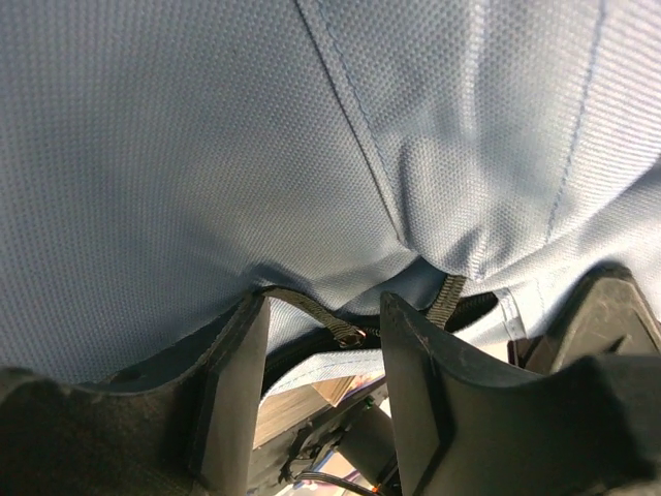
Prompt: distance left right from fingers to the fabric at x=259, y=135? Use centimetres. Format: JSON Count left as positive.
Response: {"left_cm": 1.4}

